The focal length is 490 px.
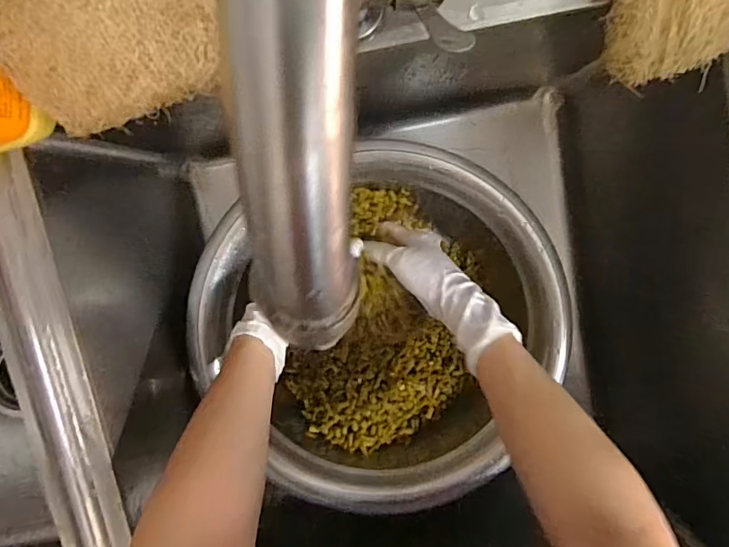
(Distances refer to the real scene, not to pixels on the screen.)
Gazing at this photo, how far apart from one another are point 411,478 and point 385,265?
0.762 feet

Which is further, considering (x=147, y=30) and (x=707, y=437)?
(x=707, y=437)

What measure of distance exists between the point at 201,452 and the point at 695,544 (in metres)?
0.424

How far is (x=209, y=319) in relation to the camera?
0.485 m

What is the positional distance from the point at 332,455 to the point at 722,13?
1.653 ft

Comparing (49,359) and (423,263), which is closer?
(49,359)

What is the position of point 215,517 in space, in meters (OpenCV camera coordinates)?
(-0.099, 0.162, 0.327)

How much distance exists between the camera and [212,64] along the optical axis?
0.885ft

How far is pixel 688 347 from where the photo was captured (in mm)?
469

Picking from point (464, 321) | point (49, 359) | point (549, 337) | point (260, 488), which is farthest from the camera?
point (549, 337)

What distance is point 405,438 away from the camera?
1.842 ft

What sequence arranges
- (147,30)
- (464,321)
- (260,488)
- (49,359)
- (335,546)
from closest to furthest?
(147,30) < (49,359) < (260,488) < (464,321) < (335,546)

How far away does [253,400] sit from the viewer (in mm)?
390

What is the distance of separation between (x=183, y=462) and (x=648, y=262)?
0.481 m

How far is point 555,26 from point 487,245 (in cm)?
24.1

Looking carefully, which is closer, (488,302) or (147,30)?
(147,30)

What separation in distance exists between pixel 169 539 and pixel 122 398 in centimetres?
11.0

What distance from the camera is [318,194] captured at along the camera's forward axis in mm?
72

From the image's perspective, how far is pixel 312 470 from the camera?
0.509 m

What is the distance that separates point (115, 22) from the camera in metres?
0.238

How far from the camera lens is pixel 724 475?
42.3 centimetres

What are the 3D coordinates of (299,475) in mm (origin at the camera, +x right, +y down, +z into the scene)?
(-67, 207, 504)

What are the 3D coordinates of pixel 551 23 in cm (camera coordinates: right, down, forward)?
(19.7, -26.3, 51.4)
